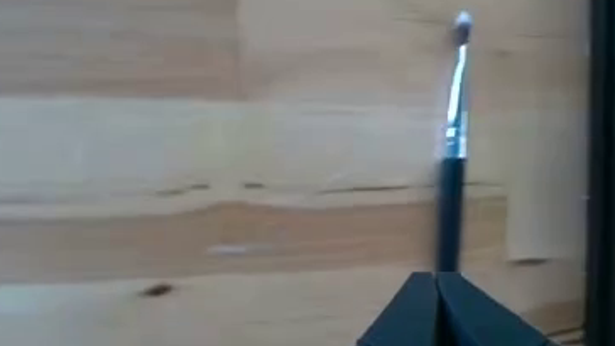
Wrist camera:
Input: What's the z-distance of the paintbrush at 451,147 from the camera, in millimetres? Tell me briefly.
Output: The estimated depth of the paintbrush at 451,147 from the camera is 148 millimetres.
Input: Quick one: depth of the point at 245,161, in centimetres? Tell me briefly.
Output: From where the picture was taken, the point at 245,161 is about 14 centimetres away.
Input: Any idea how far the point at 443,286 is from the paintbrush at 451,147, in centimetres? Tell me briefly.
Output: The distance from the point at 443,286 to the paintbrush at 451,147 is 6 centimetres.
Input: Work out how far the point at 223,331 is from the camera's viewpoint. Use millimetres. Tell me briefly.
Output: Along the camera's viewing axis, the point at 223,331 is 143 millimetres out.
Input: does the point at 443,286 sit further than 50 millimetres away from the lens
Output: Yep
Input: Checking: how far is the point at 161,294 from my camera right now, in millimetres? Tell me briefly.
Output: Relative to the camera, the point at 161,294 sits at a depth of 140 millimetres.
